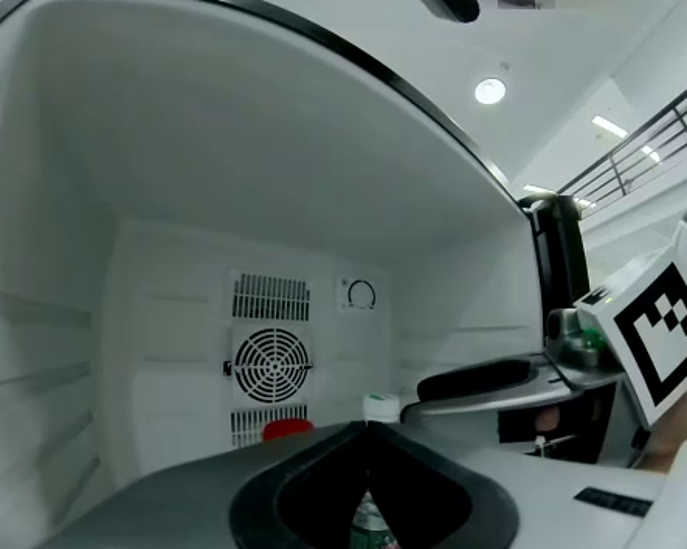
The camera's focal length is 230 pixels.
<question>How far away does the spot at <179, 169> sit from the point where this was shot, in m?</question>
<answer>0.14</answer>
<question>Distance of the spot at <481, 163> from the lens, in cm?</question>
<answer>14</answer>
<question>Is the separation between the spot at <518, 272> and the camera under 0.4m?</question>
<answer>yes</answer>
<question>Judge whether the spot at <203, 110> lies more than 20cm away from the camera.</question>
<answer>no</answer>
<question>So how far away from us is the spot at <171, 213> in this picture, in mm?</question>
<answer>187</answer>
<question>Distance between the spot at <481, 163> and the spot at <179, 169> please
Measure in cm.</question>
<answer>20</answer>
